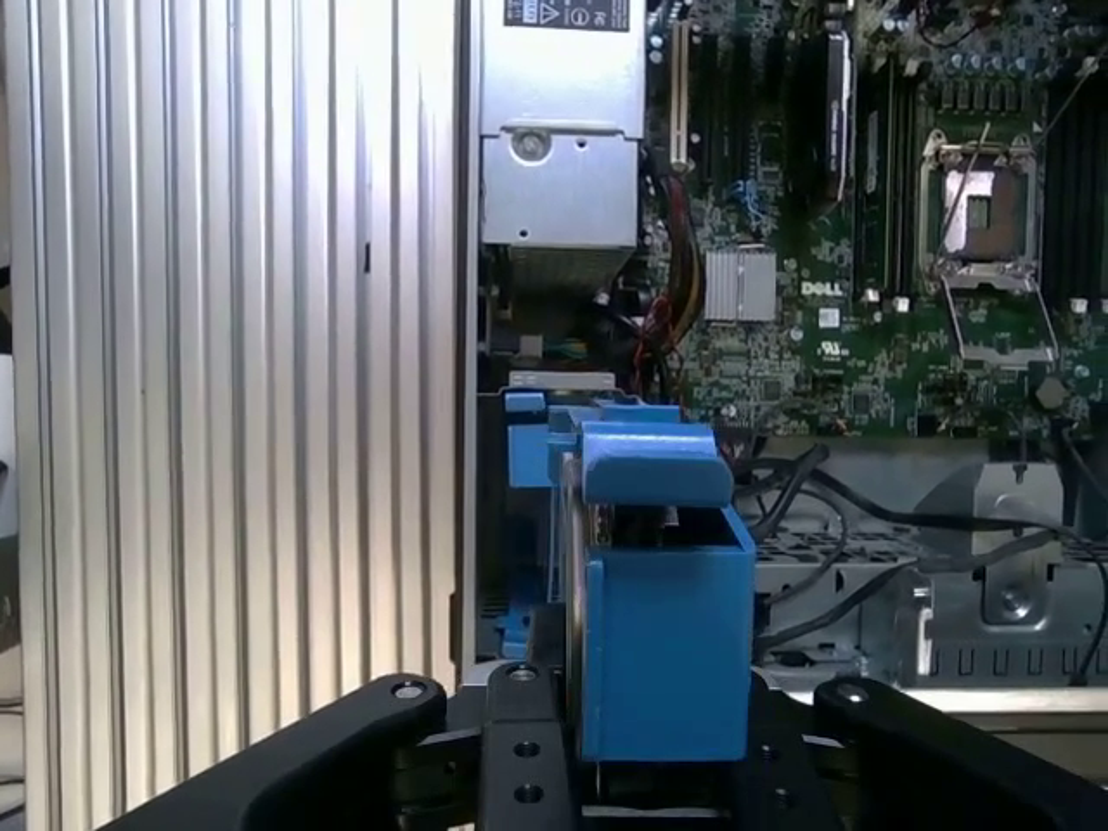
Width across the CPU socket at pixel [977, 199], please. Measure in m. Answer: 0.074 m.
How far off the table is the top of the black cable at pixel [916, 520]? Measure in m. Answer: 0.121 m.
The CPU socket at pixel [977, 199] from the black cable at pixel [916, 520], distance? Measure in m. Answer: 0.211 m.
